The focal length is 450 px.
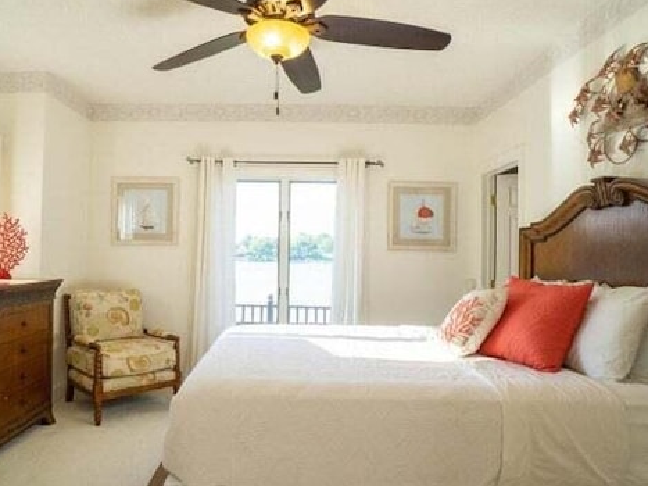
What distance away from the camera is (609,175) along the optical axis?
2543 mm

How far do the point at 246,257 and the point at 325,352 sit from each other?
2155 mm

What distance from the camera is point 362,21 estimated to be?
2.00m

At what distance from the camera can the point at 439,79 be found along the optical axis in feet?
11.7

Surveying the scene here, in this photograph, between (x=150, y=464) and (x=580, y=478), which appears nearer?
(x=580, y=478)

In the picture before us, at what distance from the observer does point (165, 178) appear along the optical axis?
405 centimetres

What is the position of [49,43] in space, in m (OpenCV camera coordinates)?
(-1.80, -1.30, 2.79)

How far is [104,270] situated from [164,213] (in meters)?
0.77

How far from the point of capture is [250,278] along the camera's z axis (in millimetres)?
4212

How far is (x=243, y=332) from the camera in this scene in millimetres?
2635

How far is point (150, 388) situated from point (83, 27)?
8.09 ft

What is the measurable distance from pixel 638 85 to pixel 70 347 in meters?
3.98

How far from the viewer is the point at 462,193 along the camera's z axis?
14.1 feet

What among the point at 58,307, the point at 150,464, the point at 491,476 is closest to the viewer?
the point at 491,476

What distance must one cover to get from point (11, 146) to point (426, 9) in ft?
10.1

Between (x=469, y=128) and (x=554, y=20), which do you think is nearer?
(x=554, y=20)

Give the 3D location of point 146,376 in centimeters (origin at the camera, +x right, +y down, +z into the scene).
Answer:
(-133, 100, 321)

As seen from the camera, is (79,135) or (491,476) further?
(79,135)

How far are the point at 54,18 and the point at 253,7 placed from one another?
1449mm

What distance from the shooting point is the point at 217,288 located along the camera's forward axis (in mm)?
3985

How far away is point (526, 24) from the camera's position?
278 cm

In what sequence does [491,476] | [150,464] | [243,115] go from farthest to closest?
[243,115] > [150,464] > [491,476]

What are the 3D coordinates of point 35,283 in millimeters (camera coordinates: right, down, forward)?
(-1894, 269, 2760)
